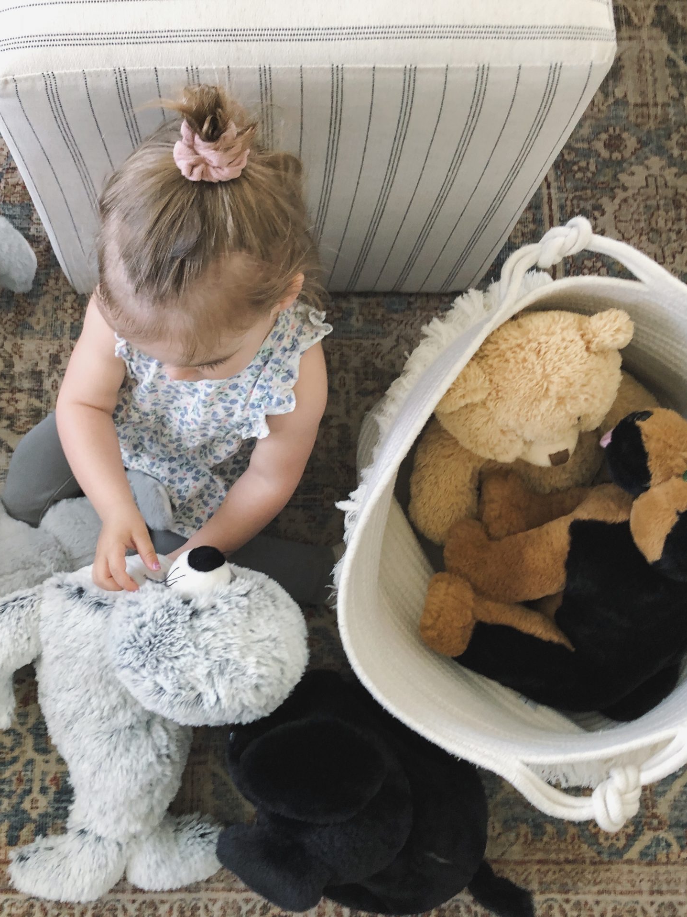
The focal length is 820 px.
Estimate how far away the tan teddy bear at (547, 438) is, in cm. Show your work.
Edge pixels: (409, 495), (655, 399)
Physical size ≈ 27.1 cm
Apparent size = sqrt((655 - 409)^2 + (495 - 399)^2) = 264 px
Depth = focal length * physical size / apparent size = 820 * 27.1 / 264 = 84.2 cm
